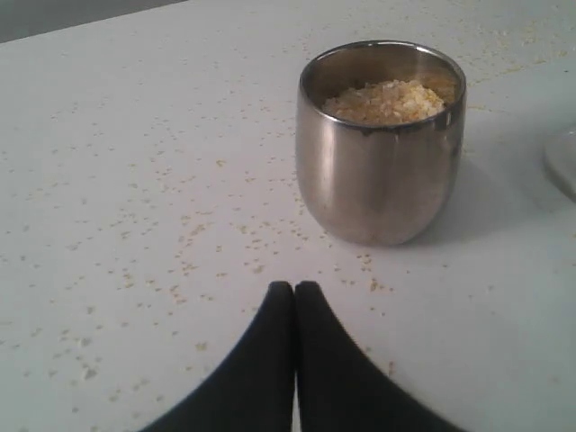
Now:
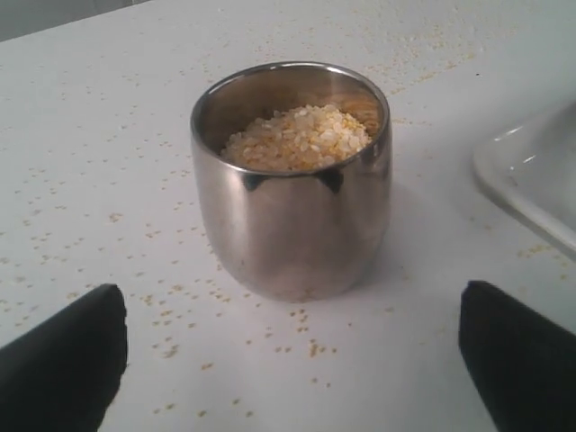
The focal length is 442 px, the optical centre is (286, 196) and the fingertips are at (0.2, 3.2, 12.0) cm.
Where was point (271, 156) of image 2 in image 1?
[358, 118]
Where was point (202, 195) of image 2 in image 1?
[298, 143]
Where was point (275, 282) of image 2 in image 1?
[349, 220]
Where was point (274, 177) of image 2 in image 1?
[361, 128]
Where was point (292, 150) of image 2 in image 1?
[377, 114]
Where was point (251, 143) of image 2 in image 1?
[343, 107]
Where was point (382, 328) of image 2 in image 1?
[437, 279]
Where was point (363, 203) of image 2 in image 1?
[432, 164]
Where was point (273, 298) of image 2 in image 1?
[344, 239]
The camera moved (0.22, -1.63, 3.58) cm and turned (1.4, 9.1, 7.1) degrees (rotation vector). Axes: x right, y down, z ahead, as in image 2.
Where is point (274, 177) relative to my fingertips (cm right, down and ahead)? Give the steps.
Same point in image 1: (361, 128)
Lens distortion: small
Without the rotation = (361, 128) rotated by (-1.4, -9.1, -7.1) degrees = (282, 136)
Shift in y = 136 - 177 = -41 px
Pixels from centre = 136 - 196 = -60 px
Depth = (focal length × move down - pixels from centre × move ahead) / shift = (442 × (-1.63) - (-60) × 3.58) / (-41) = (-720.46 - (-214.8)) / (-41) = -505.66 / (-41) = 12.3 cm
Right of the camera = (x - centre x) × depth / focal length = (274 - 286) × 12.3 / 442 = -0.3 cm
Down from the camera = (y - centre y) × depth / focal length = (177 - 196) × 12.3 / 442 = -0.5 cm
From the fingertips = (right, down, depth) - fingertips = (-0.3, -0.5, 12.3) - (0.2, 3.2, 12.0) = (-0.5, -3.7, 0.3) cm
Is that point where the fingertips would close? no
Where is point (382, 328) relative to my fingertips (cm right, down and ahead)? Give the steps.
Same point in image 1: (437, 279)
Lens distortion: small
Without the rotation = (437, 279) rotated by (-1.4, -9.1, -7.1) degrees = (372, 272)
Shift in y = 272 - 328 = -56 px
Pixels from centre = 272 - 196 = 76 px
Depth = (focal length × move down - pixels from centre × move ahead) / shift = (442 × (-1.63) - 76 × 3.58) / (-56) = (-720.46 - 272.08) / (-56) = -992.54 / (-56) = 17.7 cm
Right of the camera = (x - centre x) × depth / focal length = (382 - 286) × 17.7 / 442 = 3.8 cm
Down from the camera = (y - centre y) × depth / focal length = (328 - 196) × 17.7 / 442 = 5.3 cm
From the fingertips = (right, down, depth) - fingertips = (3.8, 5.3, 17.7) - (0.2, 3.2, 12.0) = (3.6, 2.1, 5.7) cm
Is that point where the fingertips would close? no
